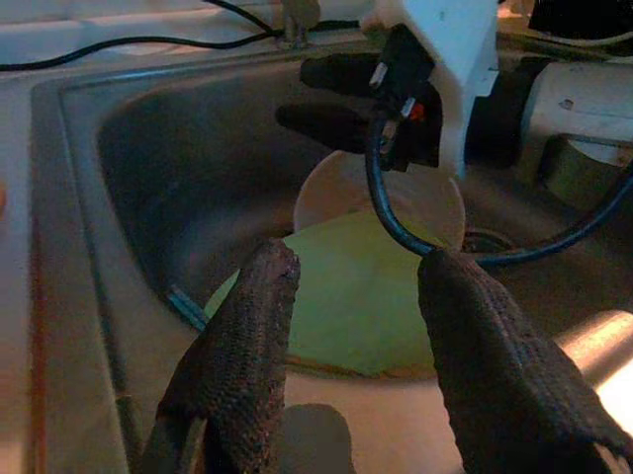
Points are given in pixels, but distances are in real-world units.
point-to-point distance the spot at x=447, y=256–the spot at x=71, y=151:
23 cm
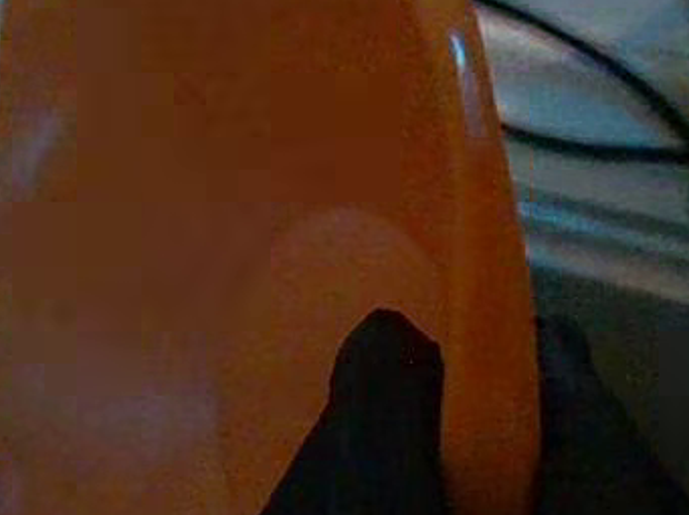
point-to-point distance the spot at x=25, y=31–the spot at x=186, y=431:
9 cm
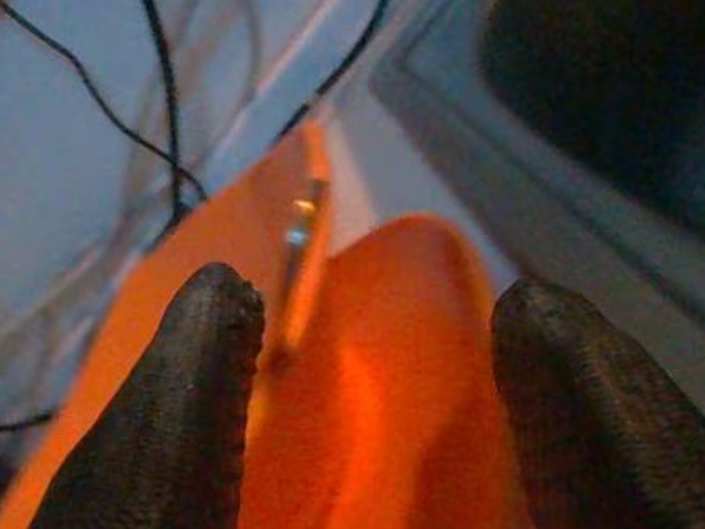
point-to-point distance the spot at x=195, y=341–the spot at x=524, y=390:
4 cm
